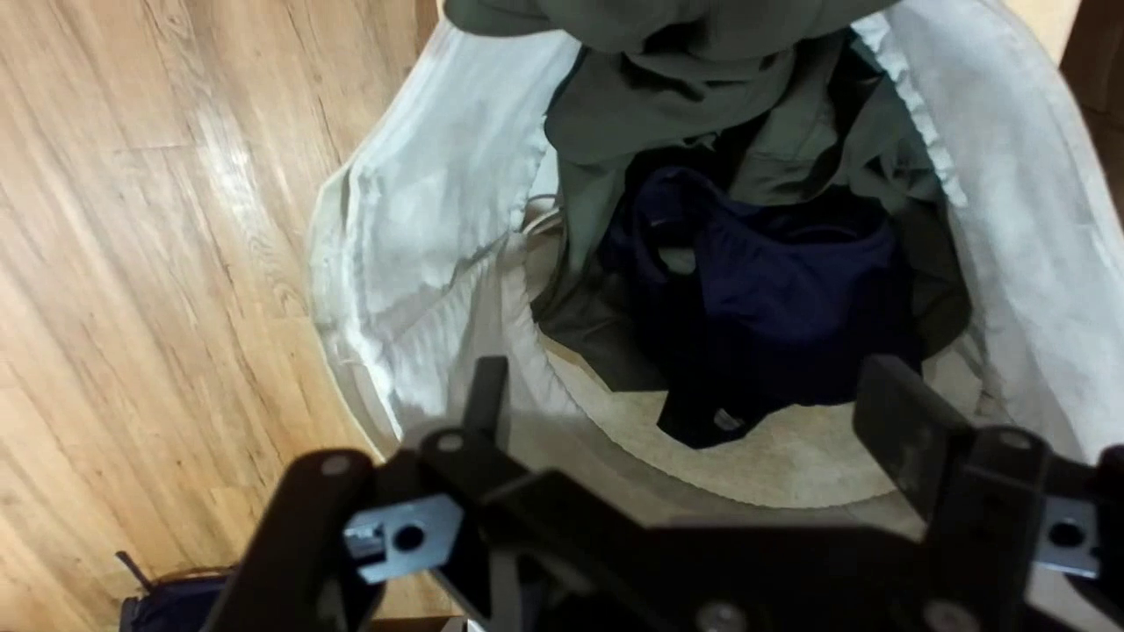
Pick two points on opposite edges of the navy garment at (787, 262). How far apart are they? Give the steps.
True size ≈ 20.1 cm
Edge pixels: (629, 316), (894, 227)
Size in the image = sqrt((894 - 629)^2 + (316 - 227)^2) = 280 px
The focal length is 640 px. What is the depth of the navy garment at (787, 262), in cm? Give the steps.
Depth = focal length * true size / size in the image = 640 * 20.1 / 280 = 45.9 cm
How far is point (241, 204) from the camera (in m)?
1.08
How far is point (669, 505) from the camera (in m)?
0.49
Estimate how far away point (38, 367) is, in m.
1.26
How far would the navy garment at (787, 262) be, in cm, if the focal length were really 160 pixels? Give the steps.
Depth = focal length * true size / size in the image = 160 * 20.1 / 280 = 11.5 cm
